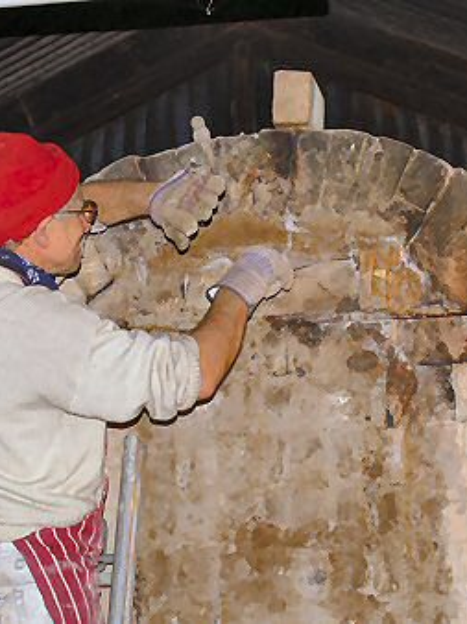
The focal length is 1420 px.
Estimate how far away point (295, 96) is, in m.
5.371
